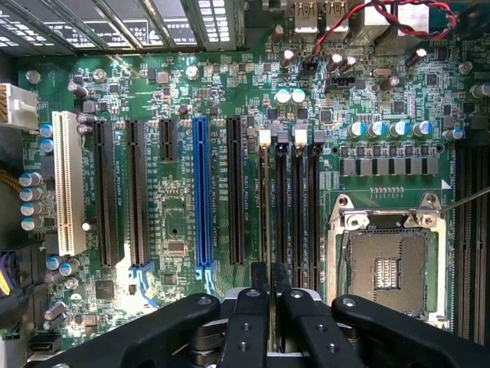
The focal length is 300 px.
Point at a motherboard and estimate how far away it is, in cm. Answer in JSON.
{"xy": [189, 168], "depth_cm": 19.3}
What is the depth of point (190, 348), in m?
0.097
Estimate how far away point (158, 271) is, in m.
0.197
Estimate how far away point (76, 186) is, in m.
0.185
